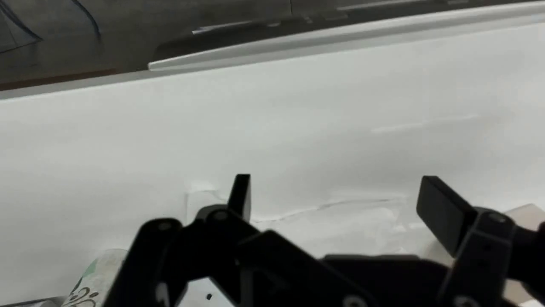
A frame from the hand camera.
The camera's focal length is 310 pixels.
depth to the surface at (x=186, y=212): 38.2 cm
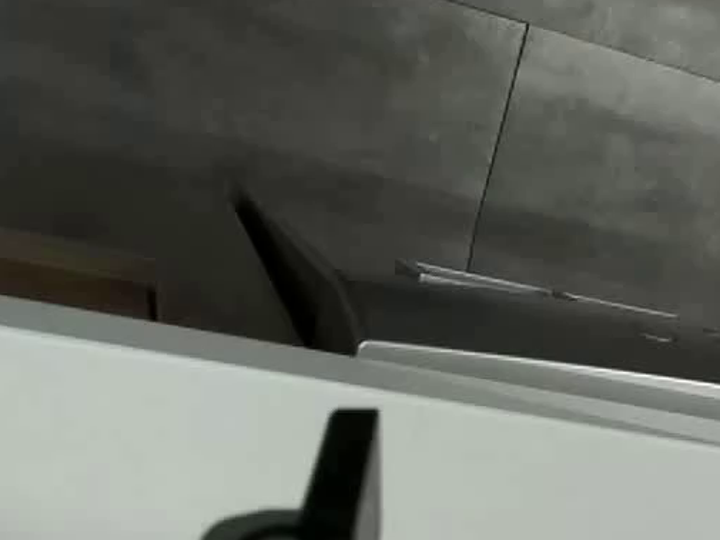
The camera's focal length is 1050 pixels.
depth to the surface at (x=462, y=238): 130.0 cm
